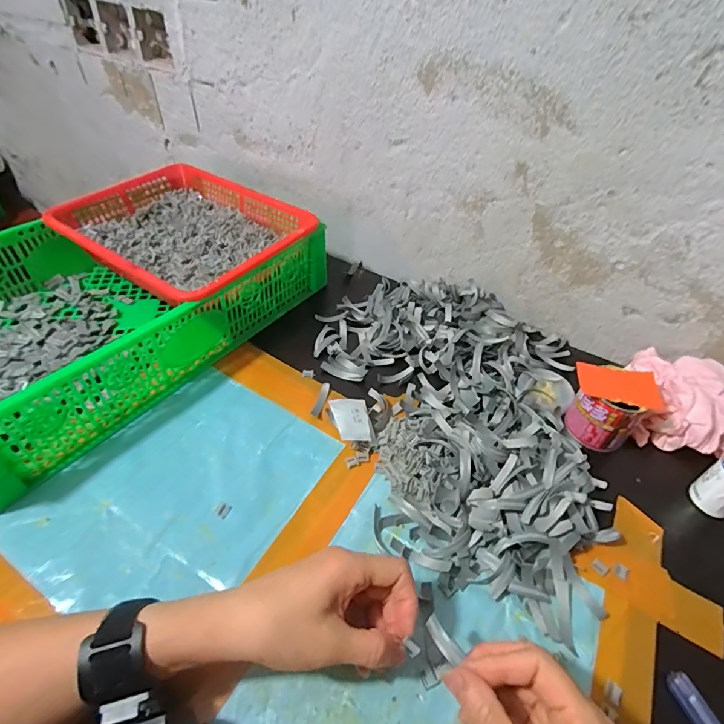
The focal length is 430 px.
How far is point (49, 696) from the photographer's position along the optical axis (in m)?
0.254

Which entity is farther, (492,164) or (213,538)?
(492,164)

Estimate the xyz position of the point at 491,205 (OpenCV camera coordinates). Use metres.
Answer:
(0.167, -0.201, 0.538)

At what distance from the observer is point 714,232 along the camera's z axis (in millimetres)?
431

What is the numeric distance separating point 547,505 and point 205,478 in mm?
320

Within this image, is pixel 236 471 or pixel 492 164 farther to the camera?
pixel 492 164

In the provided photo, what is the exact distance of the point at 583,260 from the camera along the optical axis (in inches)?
20.40

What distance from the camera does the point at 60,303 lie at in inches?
22.28

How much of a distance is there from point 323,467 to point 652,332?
43.7 centimetres

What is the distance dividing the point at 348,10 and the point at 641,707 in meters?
0.720

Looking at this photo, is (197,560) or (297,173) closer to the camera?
(197,560)

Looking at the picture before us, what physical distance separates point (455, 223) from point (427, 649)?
487 mm

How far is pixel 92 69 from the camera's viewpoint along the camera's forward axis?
2.596ft

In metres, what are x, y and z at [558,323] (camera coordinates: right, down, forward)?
(0.274, -0.054, 0.583)

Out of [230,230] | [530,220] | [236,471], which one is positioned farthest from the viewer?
[230,230]

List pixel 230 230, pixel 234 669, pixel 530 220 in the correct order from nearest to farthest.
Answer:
1. pixel 234 669
2. pixel 530 220
3. pixel 230 230

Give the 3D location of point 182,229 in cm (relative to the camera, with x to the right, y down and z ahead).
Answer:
(-26.2, -19.5, 63.0)

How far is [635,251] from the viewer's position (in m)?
0.480

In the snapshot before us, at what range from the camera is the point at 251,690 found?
0.305 metres

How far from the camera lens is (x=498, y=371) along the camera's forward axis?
51.9 centimetres

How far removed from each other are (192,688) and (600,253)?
0.571 m

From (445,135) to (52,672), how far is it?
0.601 m

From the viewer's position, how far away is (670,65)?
1.236ft
